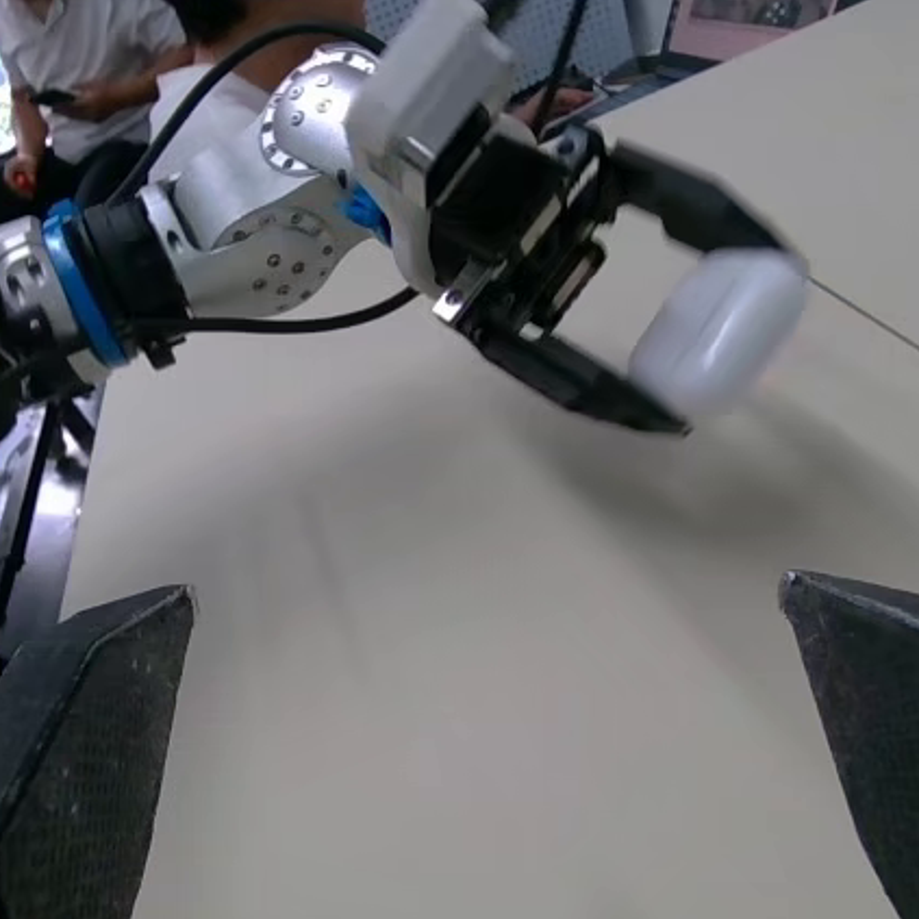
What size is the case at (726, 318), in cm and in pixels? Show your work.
Physical size ≈ 5.3 cm
Edge pixels: (663, 403), (776, 252)
Apparent size = √((776 − 663)² + (403 − 252)²) = 189 px
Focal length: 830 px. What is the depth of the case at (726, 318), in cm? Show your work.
Distance from the camera = focal length × physical size ÷ apparent size = 830 × 5.3 ÷ 189 = 23.3 cm
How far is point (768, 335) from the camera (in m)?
0.23
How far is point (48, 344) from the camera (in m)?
0.32
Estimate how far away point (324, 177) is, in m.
0.31
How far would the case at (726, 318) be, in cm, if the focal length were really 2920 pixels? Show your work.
Distance from the camera = focal length × physical size ÷ apparent size = 2920 × 5.3 ÷ 189 = 81.9 cm
